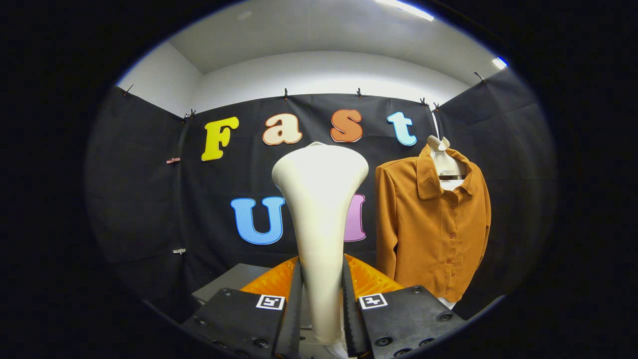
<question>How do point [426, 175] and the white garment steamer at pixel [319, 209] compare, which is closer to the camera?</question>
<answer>the white garment steamer at pixel [319, 209]</answer>
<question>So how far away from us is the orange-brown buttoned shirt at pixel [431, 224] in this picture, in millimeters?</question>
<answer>350 millimeters</answer>
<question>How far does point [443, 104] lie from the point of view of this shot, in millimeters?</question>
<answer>881 millimeters</answer>
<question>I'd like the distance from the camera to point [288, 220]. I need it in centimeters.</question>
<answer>91 centimeters</answer>
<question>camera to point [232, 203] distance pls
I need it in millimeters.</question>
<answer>902 millimeters</answer>
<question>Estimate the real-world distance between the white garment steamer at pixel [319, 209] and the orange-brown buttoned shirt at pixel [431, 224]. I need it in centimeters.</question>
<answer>38 centimeters</answer>
